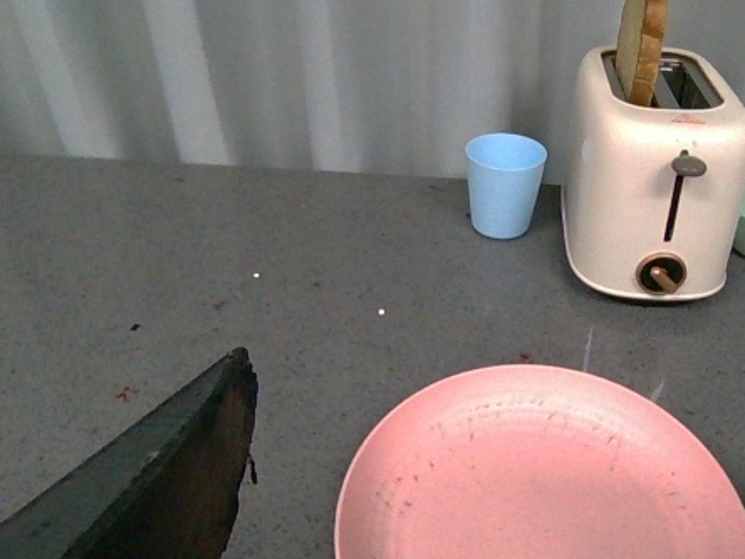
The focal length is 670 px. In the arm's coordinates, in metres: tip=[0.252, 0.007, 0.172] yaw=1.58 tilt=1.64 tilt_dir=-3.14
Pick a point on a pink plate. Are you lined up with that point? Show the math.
Pink plate: at (524, 496)
Spot straight below the gripper: below the image
Gap right in the image ≈ 0.032 m
Gap up in the image ≈ 0.212 m
Image right, in the arm's axes = (cos(yaw), sin(yaw)) = (cos(1.58), sin(1.58)) = (-0.009, 1.000)
Image up, in the arm's axes = (-sin(yaw), cos(yaw)) = (-1.000, -0.009)
Move = gap right × image right + gap up × image up = 0.032 × (-0.009, 1.000) + 0.212 × (-1.000, -0.009) = (-0.212, 0.030) m
New position = tip + move = (0.252, 0.007) + (-0.212, 0.030) = (0.040, 0.037) m
Length of the move = √((-0.212)² + 0.030²) = 0.214 m
Lined up (within 0.02 m)? 0.214 ≥ 0.02, so no
